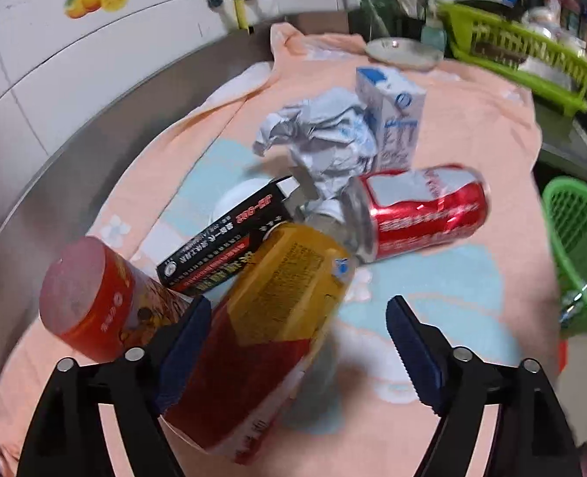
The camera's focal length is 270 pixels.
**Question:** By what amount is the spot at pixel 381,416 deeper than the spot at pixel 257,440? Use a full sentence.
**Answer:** Along the depth axis, the spot at pixel 381,416 lies beyond the spot at pixel 257,440 by 4.2 cm.

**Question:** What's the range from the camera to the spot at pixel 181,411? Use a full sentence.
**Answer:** Along the camera's viewing axis, the spot at pixel 181,411 is 10.0 cm out.

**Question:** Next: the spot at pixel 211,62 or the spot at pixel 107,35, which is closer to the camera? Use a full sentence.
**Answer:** When the spot at pixel 211,62 and the spot at pixel 107,35 are compared by distance to the camera, the closer is the spot at pixel 107,35.

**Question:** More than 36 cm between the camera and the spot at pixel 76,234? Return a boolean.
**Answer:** false

